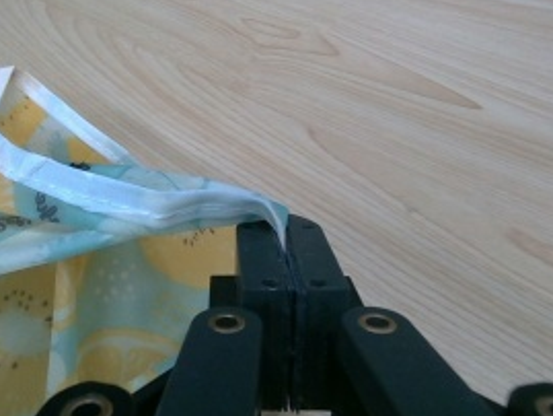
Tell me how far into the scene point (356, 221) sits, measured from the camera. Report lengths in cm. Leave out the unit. 17.9
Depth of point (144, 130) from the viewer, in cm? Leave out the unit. 21.2
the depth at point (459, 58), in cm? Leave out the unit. 22.3
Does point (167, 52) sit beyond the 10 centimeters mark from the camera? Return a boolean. true
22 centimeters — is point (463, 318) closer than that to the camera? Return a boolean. true
